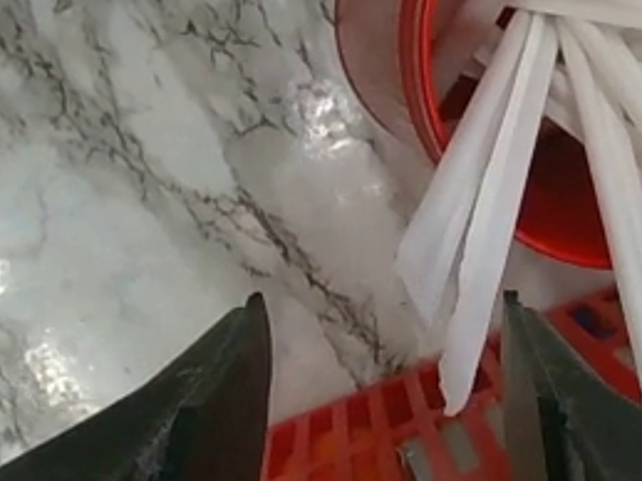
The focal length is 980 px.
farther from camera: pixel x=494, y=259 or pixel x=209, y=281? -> Pixel x=209, y=281.
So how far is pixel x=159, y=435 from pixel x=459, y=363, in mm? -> 83 mm.
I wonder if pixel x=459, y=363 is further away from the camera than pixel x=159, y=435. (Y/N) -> Y.
